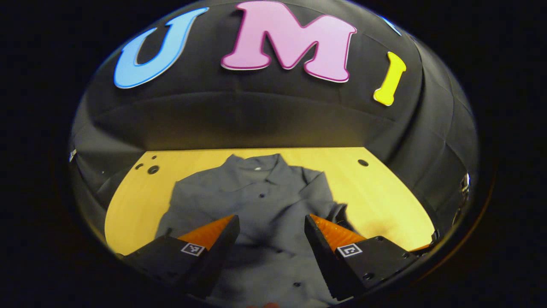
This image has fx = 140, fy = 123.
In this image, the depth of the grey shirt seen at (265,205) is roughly 31.7 centimeters.
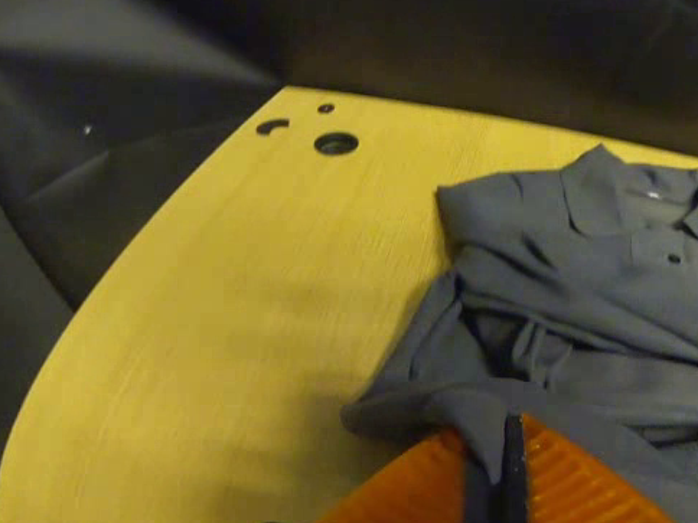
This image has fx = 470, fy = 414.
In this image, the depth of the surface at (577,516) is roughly 7.7 centimeters.
